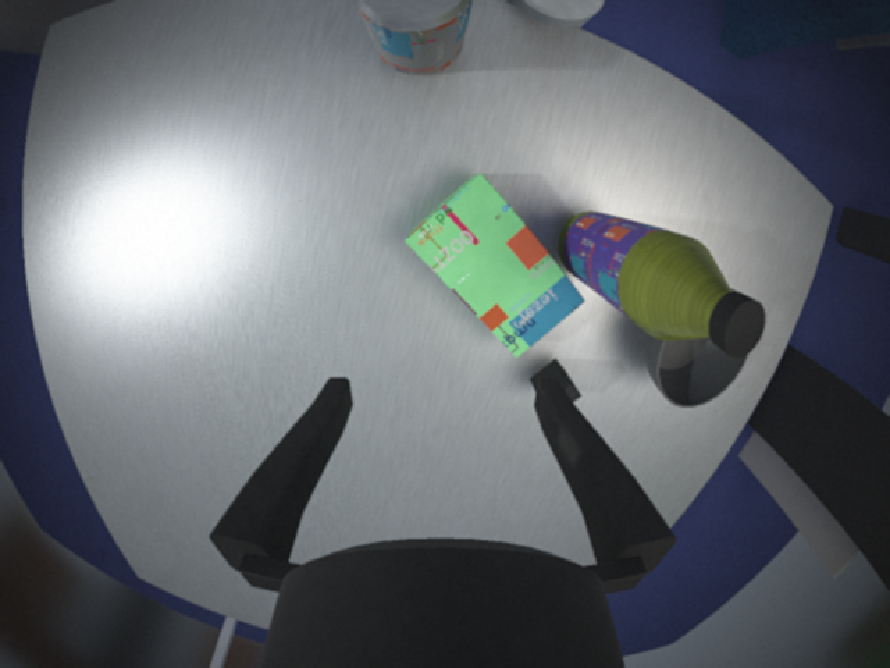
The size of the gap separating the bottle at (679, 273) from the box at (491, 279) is 8 mm.
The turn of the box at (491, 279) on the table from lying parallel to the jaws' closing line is 47 degrees.
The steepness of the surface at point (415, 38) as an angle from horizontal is 90 degrees.
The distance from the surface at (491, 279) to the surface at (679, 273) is 149 mm.
